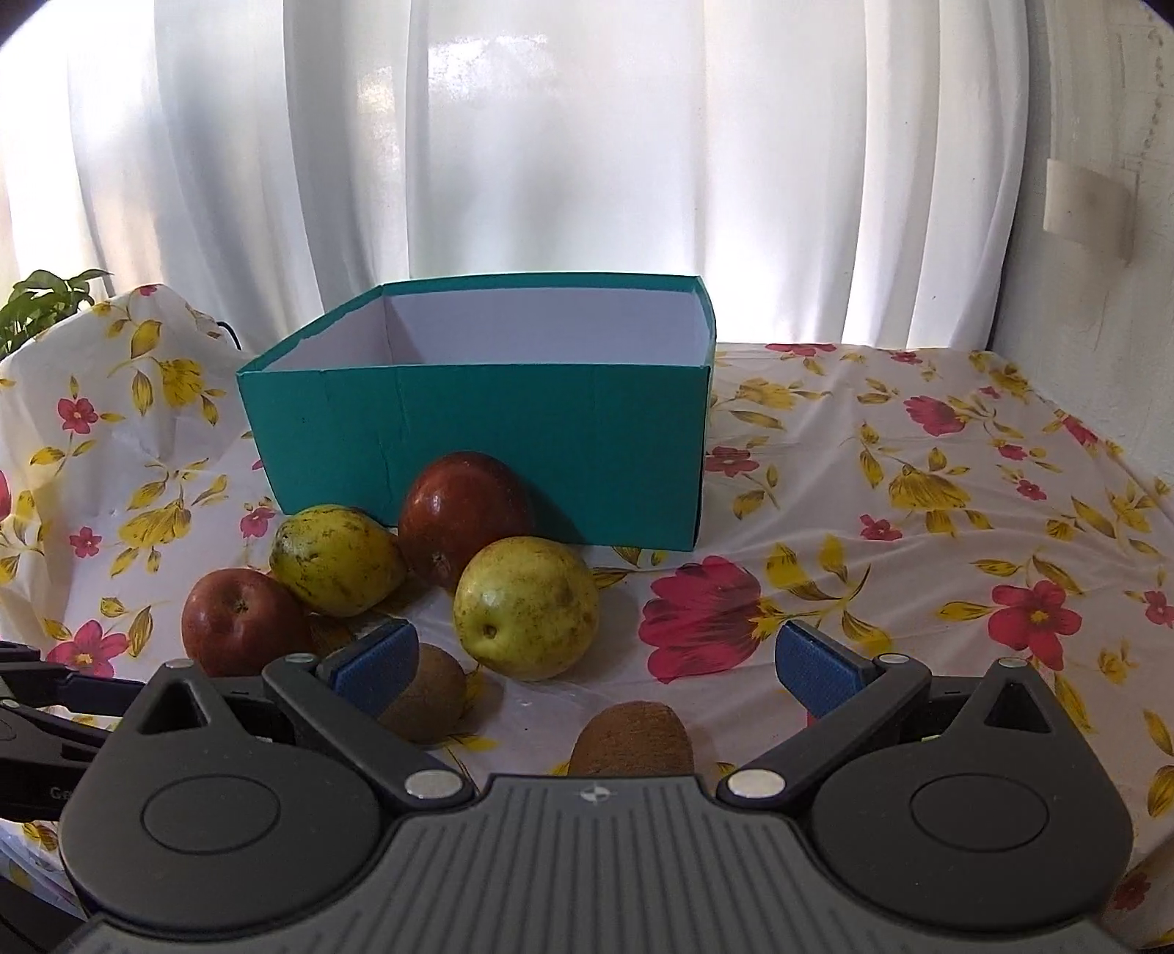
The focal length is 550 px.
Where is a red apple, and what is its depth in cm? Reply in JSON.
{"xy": [467, 501], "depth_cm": 25.5}
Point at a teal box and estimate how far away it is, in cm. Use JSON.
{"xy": [577, 379], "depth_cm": 25.9}
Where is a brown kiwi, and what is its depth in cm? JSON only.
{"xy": [629, 740], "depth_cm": 17.7}
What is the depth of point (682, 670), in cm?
24.1
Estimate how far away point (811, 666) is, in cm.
10.9
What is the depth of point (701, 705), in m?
0.225
